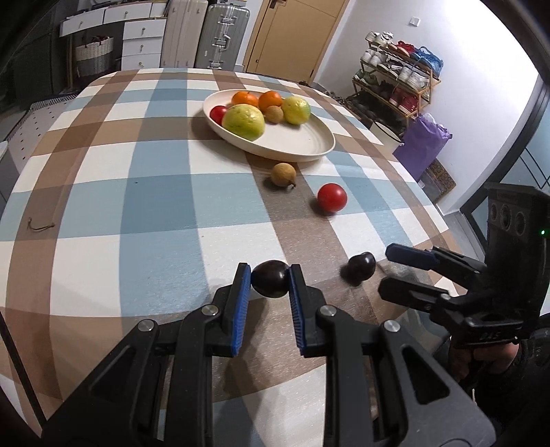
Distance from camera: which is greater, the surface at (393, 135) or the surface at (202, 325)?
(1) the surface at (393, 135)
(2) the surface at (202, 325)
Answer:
(1)
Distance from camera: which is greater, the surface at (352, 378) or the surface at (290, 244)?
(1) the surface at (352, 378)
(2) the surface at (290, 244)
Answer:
(2)
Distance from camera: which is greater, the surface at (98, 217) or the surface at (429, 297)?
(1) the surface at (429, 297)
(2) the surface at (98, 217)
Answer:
(2)
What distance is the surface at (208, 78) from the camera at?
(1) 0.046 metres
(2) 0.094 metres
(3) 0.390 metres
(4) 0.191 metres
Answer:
(3)
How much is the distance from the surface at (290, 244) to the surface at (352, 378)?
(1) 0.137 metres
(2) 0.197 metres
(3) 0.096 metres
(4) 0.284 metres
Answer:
(1)
